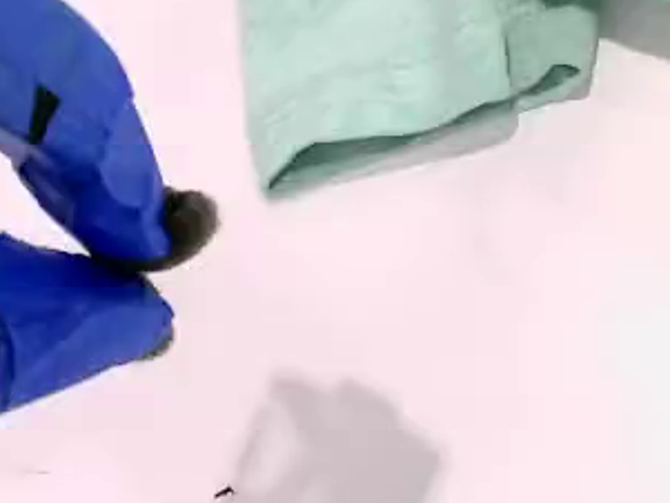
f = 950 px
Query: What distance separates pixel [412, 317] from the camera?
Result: 181 mm
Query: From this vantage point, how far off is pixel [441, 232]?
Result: 183 mm
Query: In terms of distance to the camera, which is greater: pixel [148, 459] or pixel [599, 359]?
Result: Pixel [148, 459]
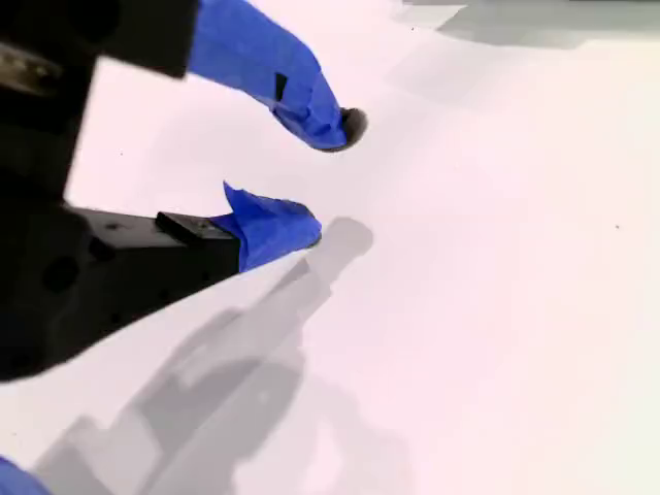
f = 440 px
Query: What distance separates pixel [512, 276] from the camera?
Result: 128 mm
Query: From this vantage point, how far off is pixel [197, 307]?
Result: 157 mm
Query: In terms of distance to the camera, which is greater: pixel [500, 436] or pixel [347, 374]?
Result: Pixel [347, 374]
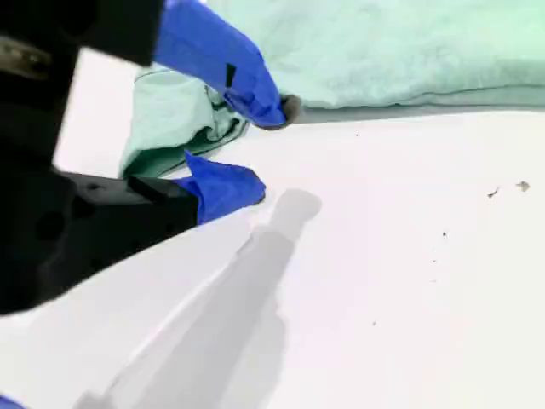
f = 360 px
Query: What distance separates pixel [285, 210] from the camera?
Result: 154 mm
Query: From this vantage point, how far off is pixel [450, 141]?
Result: 147 mm
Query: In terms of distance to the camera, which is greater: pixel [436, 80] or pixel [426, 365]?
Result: Pixel [436, 80]
